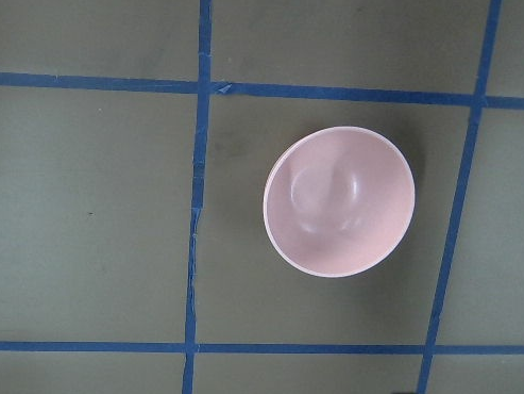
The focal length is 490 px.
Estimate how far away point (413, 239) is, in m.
0.452
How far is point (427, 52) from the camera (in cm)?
40.6
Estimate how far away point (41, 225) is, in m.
0.425
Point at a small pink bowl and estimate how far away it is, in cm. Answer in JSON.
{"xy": [340, 187], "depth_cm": 42.6}
